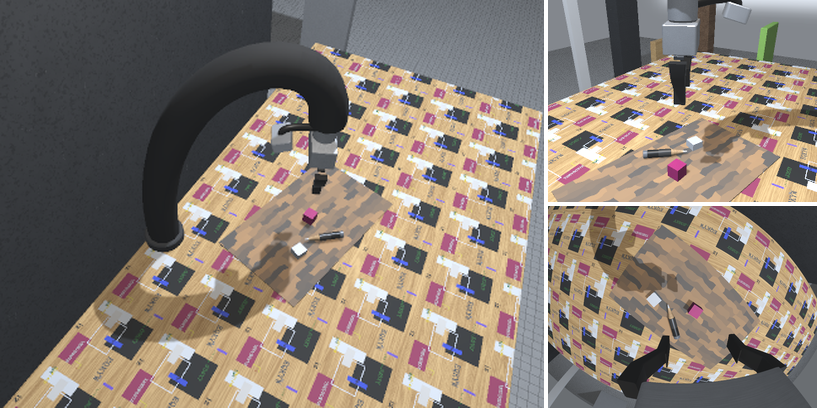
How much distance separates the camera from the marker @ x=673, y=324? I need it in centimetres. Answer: ~29 cm
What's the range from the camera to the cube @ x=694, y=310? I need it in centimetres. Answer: ~27 cm
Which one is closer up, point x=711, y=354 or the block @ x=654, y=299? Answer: The block @ x=654, y=299
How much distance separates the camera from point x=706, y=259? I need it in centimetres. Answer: ~27 cm
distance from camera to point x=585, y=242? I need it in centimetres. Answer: ~24 cm
